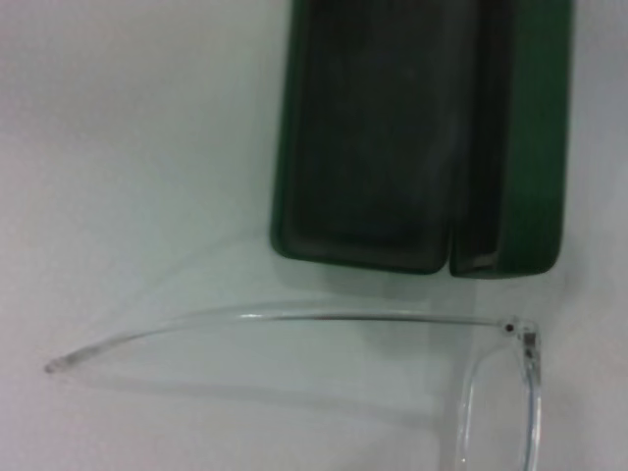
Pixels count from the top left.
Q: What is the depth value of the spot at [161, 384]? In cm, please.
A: That's 21.3 cm.
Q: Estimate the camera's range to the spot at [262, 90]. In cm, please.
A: The spot at [262, 90] sits about 22.9 cm away.
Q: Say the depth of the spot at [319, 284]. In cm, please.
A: Depth: 23.3 cm.
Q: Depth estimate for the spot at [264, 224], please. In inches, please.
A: Estimated at 8.9 in.
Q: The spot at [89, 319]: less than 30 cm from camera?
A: yes
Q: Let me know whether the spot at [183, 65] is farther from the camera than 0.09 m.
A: yes
